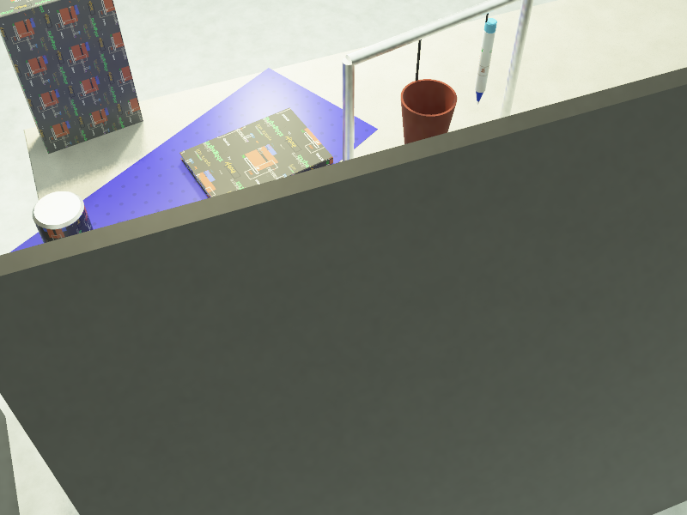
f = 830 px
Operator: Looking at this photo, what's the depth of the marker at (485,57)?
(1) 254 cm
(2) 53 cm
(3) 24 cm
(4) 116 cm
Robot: (4) 116 cm
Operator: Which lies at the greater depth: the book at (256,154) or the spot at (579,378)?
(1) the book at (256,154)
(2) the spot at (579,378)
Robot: (1) the book at (256,154)
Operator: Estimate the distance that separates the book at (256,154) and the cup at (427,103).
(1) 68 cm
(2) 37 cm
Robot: (2) 37 cm
